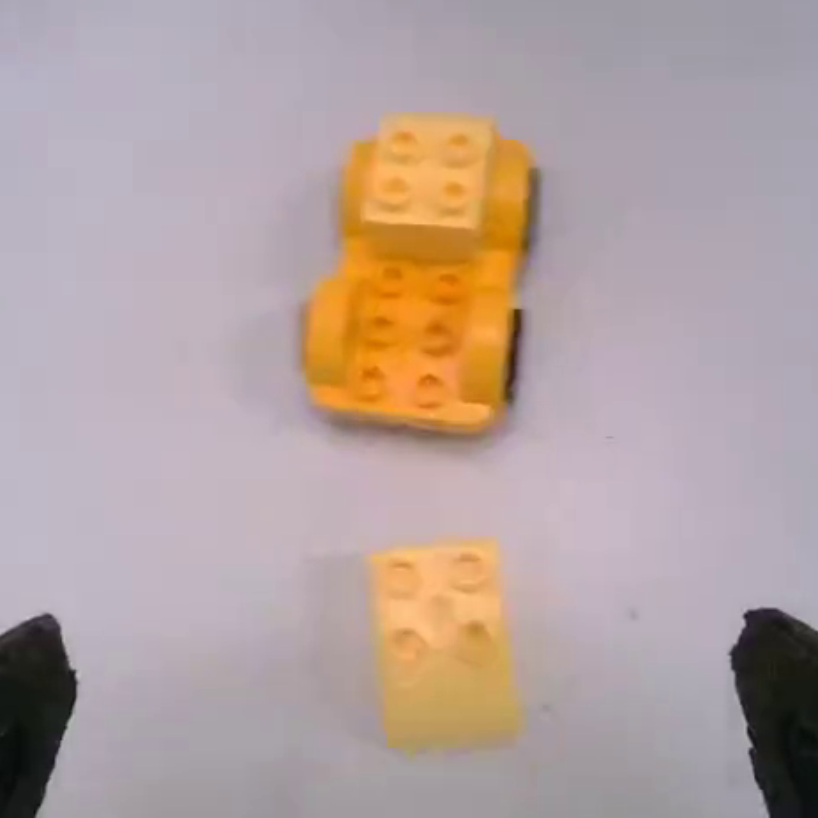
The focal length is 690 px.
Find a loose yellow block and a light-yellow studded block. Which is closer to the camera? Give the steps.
Loose yellow block: pixel (449, 695), depth ≈ 15.9 cm
Light-yellow studded block: pixel (426, 228), depth ≈ 18.4 cm
Comparison: 15.9 < 18.4
Closer to the camera: loose yellow block
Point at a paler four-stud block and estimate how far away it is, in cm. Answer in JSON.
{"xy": [428, 191], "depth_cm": 18.6}
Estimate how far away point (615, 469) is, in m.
0.19
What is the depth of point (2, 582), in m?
0.20
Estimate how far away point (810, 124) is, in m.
0.23
